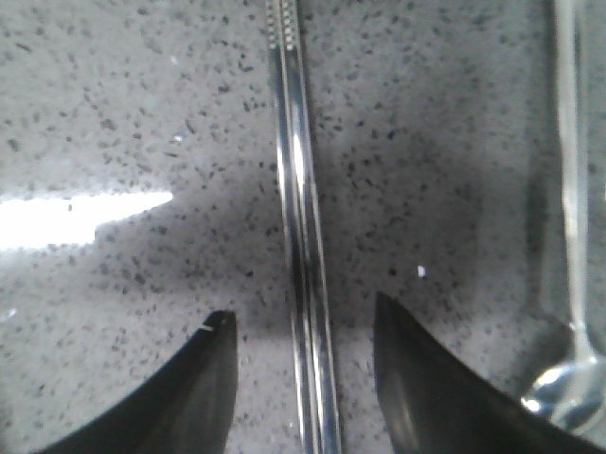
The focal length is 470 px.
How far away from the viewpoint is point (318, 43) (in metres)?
0.126

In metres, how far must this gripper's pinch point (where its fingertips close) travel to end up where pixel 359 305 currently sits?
0.033

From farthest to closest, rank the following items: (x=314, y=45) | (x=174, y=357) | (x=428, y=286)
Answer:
1. (x=428, y=286)
2. (x=314, y=45)
3. (x=174, y=357)

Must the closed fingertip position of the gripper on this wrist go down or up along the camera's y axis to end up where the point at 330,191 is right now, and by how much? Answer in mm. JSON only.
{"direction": "up", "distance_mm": 39}

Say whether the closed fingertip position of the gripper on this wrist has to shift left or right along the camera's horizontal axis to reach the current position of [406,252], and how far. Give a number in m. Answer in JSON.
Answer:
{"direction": "right", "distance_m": 0.030}

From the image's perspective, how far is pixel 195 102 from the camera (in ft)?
0.412

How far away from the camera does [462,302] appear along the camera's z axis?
0.489 ft

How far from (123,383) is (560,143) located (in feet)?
0.491

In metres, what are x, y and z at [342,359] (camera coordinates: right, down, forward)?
(0.013, 0.046, 0.150)

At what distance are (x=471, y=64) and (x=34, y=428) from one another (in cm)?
16.8

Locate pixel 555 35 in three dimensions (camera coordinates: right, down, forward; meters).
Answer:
(0.071, -0.051, 0.132)

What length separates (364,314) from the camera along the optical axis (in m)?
0.146

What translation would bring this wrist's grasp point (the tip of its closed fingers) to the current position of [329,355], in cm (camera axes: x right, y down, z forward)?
(0.6, 1.2, 3.1)

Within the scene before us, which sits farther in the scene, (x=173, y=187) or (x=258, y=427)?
(x=258, y=427)

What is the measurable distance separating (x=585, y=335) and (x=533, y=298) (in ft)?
0.082

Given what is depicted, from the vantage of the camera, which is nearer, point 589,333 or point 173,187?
point 173,187

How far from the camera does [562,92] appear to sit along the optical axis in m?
0.136

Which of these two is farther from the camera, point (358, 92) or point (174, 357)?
point (358, 92)

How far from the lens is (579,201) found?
5.71 inches

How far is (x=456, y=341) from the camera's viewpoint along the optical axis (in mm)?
153

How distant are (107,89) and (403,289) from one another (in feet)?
0.336

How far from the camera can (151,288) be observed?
13.7 cm

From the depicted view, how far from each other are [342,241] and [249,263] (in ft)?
0.093

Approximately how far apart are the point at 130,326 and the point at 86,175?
1.81 inches

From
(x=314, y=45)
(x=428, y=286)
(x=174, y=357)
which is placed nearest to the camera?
(x=174, y=357)

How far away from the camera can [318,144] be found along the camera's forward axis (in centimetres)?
13.2

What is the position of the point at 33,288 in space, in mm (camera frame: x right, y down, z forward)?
(-75, 21, 133)
